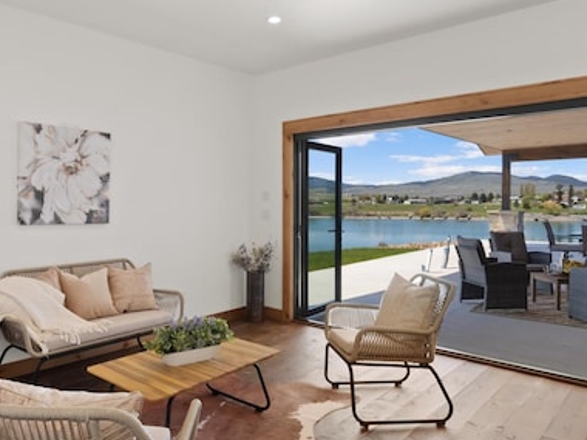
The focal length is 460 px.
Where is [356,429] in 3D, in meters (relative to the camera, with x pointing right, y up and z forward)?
(0.36, -1.28, 2.93)

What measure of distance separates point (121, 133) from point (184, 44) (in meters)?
1.11

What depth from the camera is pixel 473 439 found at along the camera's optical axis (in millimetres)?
2906

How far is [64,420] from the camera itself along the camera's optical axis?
1184mm

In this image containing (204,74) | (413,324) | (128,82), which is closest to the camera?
(413,324)

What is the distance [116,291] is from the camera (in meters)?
3.77

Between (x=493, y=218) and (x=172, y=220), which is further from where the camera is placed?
(x=493, y=218)

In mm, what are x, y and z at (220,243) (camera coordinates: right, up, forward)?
(-877, -269, 5344)

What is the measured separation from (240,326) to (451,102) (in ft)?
10.4

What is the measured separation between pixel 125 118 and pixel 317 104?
6.92ft

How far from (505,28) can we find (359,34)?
1.19 meters

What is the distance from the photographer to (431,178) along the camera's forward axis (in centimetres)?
870

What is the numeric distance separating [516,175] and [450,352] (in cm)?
370

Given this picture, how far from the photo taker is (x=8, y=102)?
3.36 meters

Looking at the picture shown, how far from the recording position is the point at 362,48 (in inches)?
190

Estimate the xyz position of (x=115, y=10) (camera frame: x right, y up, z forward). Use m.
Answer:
(-1.45, 1.71, 3.55)

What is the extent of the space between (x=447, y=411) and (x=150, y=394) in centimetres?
203

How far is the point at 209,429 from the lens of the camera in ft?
9.17

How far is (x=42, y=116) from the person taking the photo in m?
3.57

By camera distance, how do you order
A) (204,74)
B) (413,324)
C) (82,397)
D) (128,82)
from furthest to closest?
(204,74)
(128,82)
(413,324)
(82,397)

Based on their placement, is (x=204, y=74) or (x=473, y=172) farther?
(x=473, y=172)

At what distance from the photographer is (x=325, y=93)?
513 centimetres

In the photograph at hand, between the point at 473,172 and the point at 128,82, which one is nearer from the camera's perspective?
the point at 128,82
